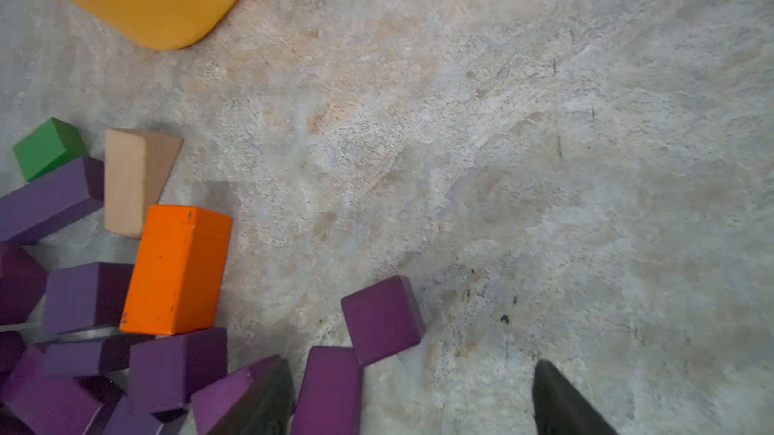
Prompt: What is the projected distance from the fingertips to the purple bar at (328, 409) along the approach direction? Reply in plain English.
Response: About 1.4 inches along the axis.

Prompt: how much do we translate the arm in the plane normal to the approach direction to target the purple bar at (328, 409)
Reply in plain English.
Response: 1.8 inches to the left and 2.9 inches down, then it's aligned.

